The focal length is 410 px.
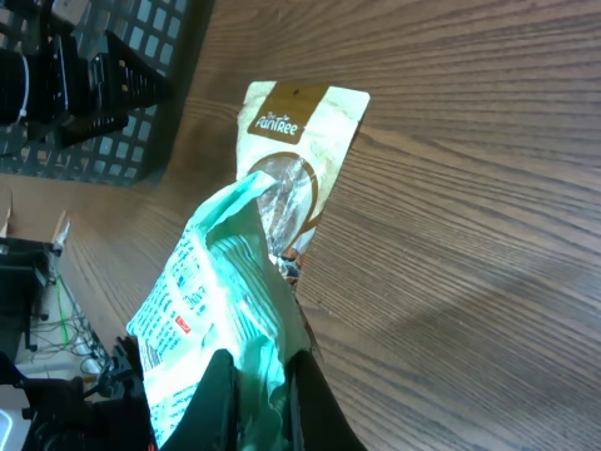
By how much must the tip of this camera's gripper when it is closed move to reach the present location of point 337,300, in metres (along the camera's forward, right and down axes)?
(0.253, 0.037, 0.029)

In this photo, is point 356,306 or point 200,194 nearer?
point 356,306

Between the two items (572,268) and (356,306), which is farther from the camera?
(356,306)

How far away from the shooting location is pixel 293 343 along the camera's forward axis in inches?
3.61

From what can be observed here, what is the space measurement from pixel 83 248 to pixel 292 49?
586mm

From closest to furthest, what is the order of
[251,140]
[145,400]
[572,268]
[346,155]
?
1. [572,268]
2. [346,155]
3. [251,140]
4. [145,400]

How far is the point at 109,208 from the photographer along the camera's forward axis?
0.721 meters

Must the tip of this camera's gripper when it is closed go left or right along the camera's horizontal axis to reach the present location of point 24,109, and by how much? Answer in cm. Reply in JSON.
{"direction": "left", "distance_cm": 21.7}

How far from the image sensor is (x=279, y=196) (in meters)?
0.375

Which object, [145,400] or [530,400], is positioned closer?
[530,400]

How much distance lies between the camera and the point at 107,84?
0.315m

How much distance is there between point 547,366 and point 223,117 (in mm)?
428

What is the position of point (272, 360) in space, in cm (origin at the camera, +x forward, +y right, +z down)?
(8.6, -0.6, 2.8)

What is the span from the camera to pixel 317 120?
36.9 cm

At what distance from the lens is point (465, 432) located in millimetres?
263

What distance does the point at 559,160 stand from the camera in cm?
25.5

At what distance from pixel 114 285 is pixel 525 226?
1.969 feet

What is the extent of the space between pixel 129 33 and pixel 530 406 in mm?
554

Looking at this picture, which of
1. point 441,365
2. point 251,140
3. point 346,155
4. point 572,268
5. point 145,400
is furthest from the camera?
point 145,400

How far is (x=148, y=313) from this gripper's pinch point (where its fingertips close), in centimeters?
6.5

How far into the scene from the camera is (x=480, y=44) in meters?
0.301

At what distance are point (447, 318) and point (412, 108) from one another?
6.49 inches

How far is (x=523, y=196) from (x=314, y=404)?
9.70 inches

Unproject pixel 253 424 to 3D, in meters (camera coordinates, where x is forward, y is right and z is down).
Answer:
(0.082, -0.010, 0.040)

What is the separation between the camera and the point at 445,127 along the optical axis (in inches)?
12.16

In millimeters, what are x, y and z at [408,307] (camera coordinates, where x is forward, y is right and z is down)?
(304, 79, 60)

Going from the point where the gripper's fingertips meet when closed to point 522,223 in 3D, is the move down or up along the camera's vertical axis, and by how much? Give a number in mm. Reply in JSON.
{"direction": "up", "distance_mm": 36}
